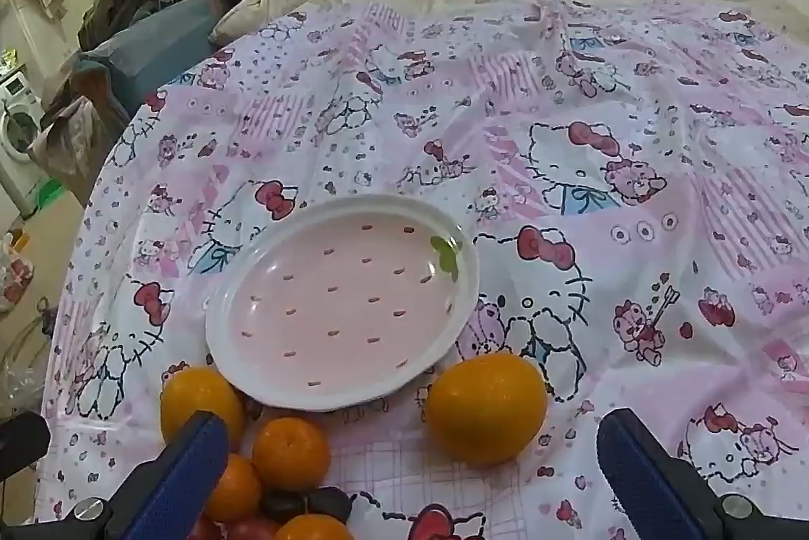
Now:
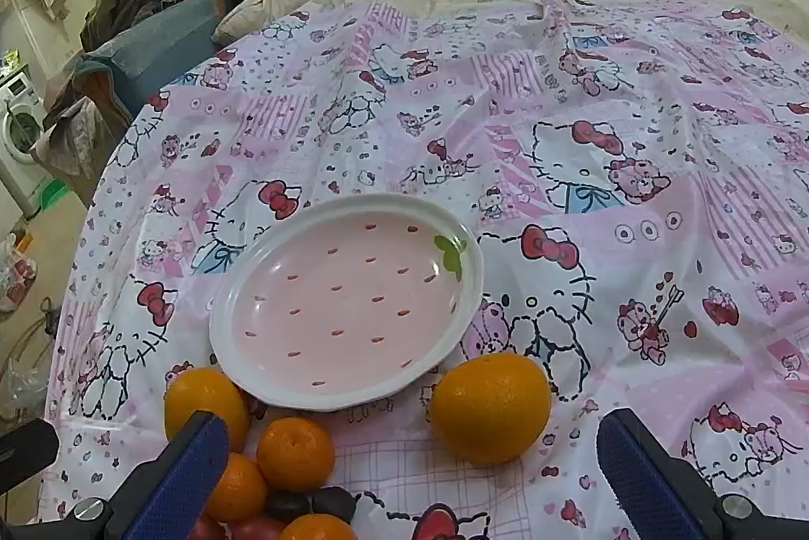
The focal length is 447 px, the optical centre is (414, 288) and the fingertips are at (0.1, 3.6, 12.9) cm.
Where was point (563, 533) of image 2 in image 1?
[558, 533]
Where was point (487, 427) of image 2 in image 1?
[482, 428]
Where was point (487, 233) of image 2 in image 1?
[484, 234]
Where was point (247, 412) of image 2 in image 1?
[243, 412]
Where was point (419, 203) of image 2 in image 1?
[415, 204]
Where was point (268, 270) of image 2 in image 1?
[264, 270]
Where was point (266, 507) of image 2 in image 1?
[262, 507]
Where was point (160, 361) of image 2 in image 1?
[156, 361]
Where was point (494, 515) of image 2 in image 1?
[490, 516]
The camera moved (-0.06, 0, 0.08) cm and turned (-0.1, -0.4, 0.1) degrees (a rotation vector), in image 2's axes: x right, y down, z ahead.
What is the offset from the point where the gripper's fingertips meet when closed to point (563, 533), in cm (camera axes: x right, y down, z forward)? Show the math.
In image 1: (558, 533)
Lens distortion: too large to triangulate
Depth by eye ~ 17.1 cm
Right of the camera ~ 6.7 cm
Down from the camera ~ 11.0 cm
Offset = (right, down, depth) - fingertips = (6.7, 11.0, 17.1) - (0.1, 3.6, 12.9) = (6.6, 7.4, 4.2) cm
If I closed now, would that point be between the fingertips? no
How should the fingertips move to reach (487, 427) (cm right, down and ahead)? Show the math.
In image 1: (482, 428)
Lens distortion: small
Corrected for the turn = (482, 428) rotated by (0.1, 0.4, -0.1) degrees = (485, 427)
Disparity in x = 485 - 487 = -2 px, too small to triangulate
Depth by eye ~ 20.5 cm
Right of the camera ~ 3.5 cm
Down from the camera ~ 6.7 cm
Offset = (right, down, depth) - fingertips = (3.5, 6.7, 20.5) - (0.1, 3.6, 12.9) = (3.4, 3.1, 7.6) cm
If I closed now, would that point be between the fingertips? no
